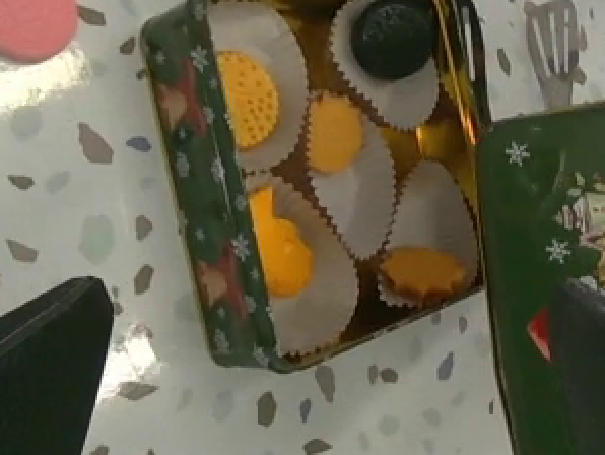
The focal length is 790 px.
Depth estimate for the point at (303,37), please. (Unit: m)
I'd estimate 0.402 m.
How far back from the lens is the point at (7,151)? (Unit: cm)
Approximately 32.7 cm.
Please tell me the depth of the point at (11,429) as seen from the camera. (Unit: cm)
I'd say 11.1 cm.
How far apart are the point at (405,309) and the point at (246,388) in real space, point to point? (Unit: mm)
About 89 mm, straight-line.
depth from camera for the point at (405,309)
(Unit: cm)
About 41.1 cm.
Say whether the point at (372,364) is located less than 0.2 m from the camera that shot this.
no
